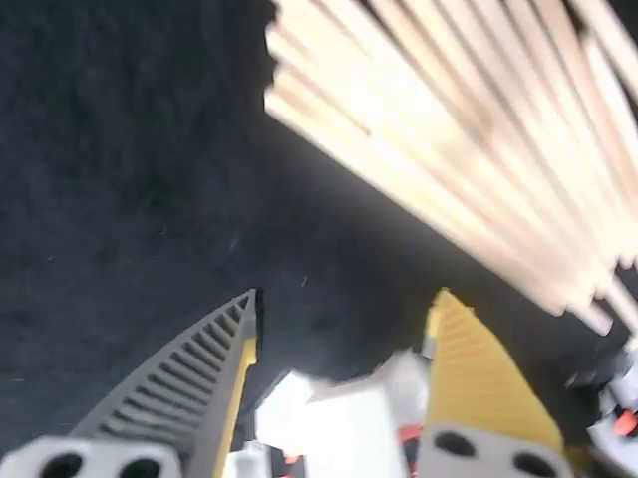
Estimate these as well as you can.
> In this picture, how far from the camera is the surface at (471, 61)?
13.3 centimetres.
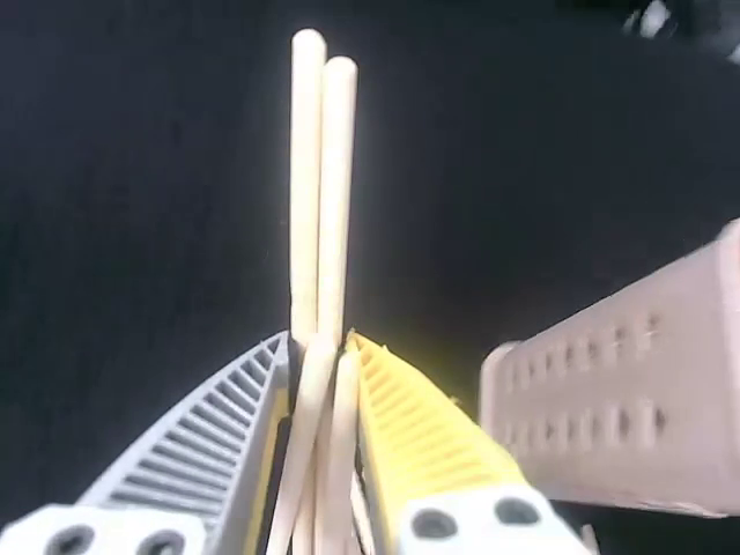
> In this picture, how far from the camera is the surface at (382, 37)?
36.8 centimetres.
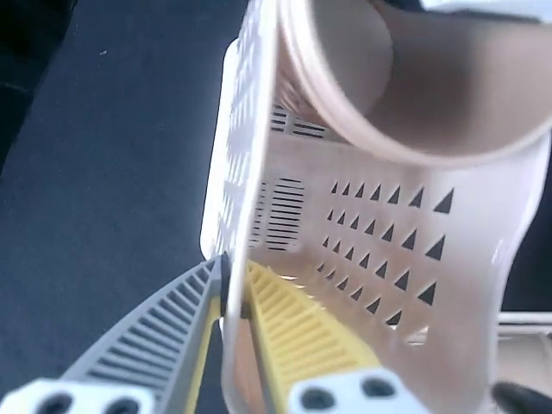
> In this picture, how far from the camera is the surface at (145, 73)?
31.6 centimetres.
